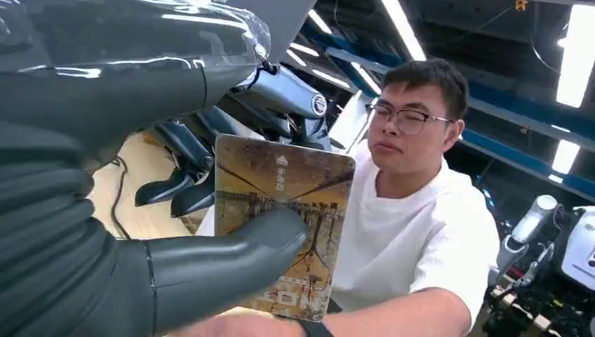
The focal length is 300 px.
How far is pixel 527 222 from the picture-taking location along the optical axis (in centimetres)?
150.2

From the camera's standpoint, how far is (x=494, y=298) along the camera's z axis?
1628 millimetres

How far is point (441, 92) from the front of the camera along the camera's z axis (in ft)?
1.596

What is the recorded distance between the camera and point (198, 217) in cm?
56.2
